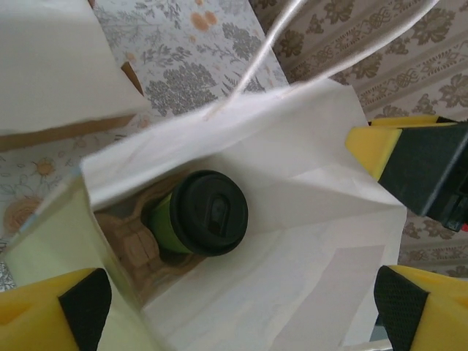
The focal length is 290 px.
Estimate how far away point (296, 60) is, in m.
0.746
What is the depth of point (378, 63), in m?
0.631
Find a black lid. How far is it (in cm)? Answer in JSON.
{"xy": [208, 205], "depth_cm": 27.5}
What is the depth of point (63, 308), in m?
0.072
